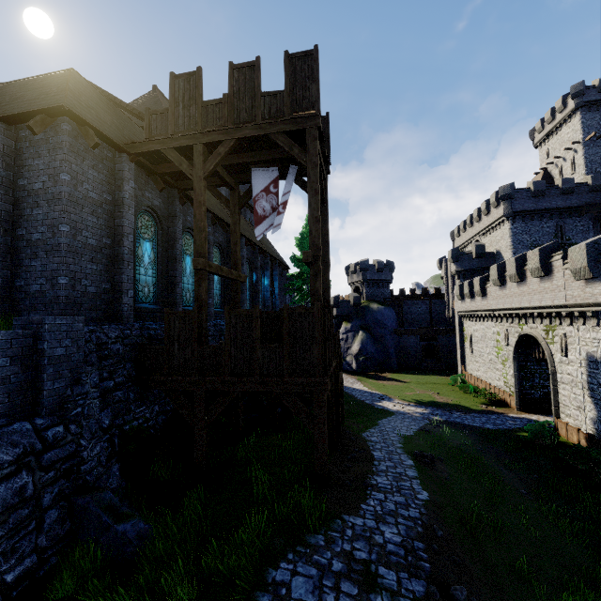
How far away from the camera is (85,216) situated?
364 inches

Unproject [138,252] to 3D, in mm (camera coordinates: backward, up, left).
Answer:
(-11547, 1858, 6224)

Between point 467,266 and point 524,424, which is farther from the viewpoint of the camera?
point 467,266

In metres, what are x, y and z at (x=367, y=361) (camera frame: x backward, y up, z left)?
(-43.34, -8.74, -9.68)

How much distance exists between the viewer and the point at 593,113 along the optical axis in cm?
4088

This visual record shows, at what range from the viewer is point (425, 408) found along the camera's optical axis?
25.8m

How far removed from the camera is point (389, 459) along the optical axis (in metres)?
11.6

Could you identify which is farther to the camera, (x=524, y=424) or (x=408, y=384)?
(x=408, y=384)

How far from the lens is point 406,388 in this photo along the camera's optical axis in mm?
33312

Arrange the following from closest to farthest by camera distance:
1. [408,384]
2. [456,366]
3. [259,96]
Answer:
[259,96]
[408,384]
[456,366]

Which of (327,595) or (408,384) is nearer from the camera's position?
(327,595)

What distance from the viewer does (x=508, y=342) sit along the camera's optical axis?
1019 inches

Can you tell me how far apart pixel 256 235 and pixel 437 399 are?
25.0 m

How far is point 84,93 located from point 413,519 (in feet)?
53.6

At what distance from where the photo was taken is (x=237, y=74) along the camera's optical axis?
9852 millimetres

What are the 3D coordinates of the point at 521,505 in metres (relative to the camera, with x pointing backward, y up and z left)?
(-11.76, -8.03, -8.65)

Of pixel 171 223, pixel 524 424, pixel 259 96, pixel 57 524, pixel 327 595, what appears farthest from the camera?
pixel 524 424

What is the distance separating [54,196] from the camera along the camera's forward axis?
8656mm

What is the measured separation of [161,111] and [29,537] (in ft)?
38.9

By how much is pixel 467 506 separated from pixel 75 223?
1494 cm

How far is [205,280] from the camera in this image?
9.83 m

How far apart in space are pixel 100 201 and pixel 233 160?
4723 mm

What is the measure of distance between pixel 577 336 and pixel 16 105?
90.3 feet
